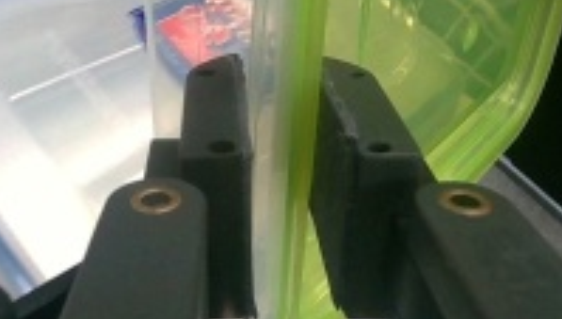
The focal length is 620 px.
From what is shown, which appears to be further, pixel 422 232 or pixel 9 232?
pixel 9 232

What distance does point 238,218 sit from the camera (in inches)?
3.40

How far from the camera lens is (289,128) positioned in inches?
4.17

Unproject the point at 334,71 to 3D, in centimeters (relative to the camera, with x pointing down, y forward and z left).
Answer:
(-1.6, 11.3, -1.0)

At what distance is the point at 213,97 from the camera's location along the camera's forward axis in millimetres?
101

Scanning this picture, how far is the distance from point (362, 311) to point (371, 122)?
0.093ft

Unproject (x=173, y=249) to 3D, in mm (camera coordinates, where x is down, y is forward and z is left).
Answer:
(10, 68, 12)

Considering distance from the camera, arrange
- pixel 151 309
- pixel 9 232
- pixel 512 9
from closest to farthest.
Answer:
1. pixel 151 309
2. pixel 9 232
3. pixel 512 9

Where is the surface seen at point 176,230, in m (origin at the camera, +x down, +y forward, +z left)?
(0.008, 0.071, 0.012)

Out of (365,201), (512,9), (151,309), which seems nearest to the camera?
(151,309)

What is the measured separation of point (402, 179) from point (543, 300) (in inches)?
1.01

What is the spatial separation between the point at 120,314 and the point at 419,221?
1.53 inches

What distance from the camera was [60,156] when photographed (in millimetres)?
147

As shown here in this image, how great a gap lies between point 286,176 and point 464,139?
0.123 meters

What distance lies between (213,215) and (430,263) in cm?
2.9

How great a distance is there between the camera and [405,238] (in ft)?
0.274

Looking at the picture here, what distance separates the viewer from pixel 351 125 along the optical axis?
92 mm

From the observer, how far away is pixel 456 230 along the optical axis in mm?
76

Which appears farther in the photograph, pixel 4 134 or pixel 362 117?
pixel 4 134

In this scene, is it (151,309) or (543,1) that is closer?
(151,309)

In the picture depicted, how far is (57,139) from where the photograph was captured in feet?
0.492

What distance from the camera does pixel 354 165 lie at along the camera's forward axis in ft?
0.282

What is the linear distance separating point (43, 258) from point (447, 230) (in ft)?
0.287
